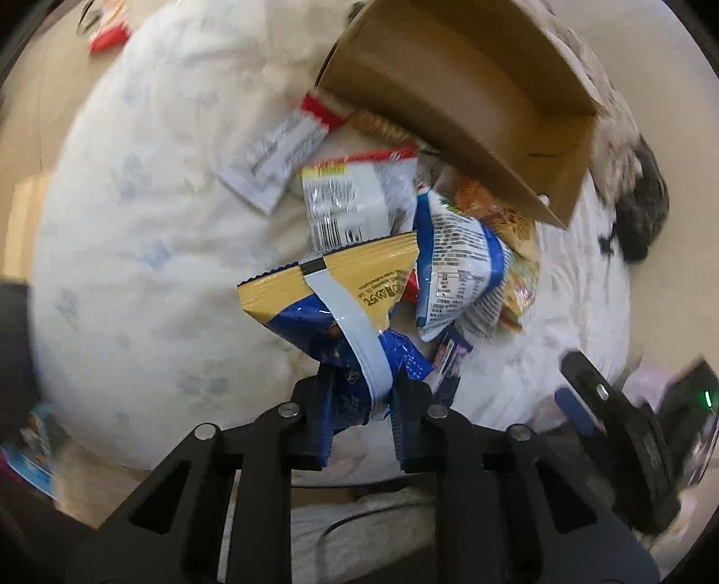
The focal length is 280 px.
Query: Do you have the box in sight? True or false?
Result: True.
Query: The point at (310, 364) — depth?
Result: I'd say 184 mm.
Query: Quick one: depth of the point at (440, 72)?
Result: It's roughly 228 mm from the lens.
